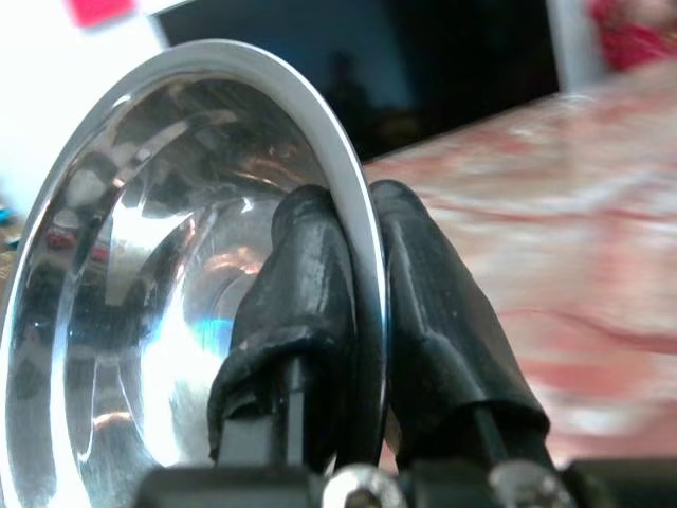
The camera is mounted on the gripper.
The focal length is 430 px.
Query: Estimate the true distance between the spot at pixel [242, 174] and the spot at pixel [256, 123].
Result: 2.2 centimetres
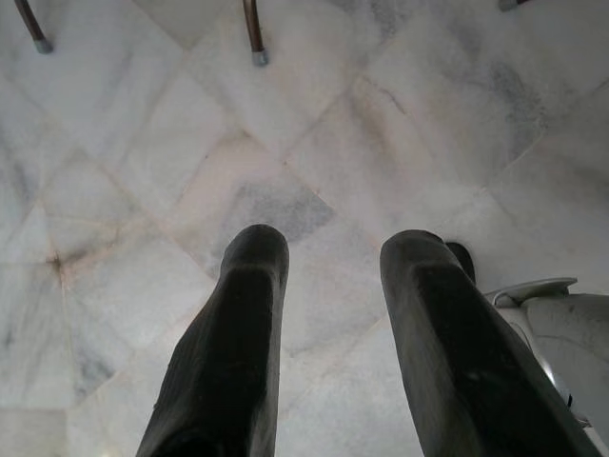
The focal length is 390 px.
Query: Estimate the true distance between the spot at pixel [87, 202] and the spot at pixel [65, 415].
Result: 43.6 centimetres
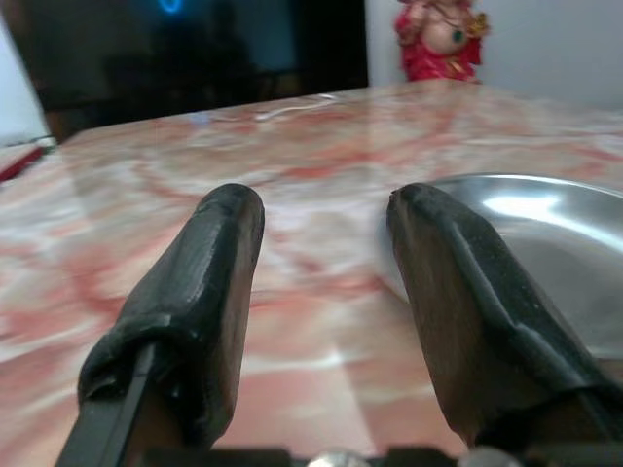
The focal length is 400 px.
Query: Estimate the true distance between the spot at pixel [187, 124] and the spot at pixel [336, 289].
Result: 67.3 centimetres
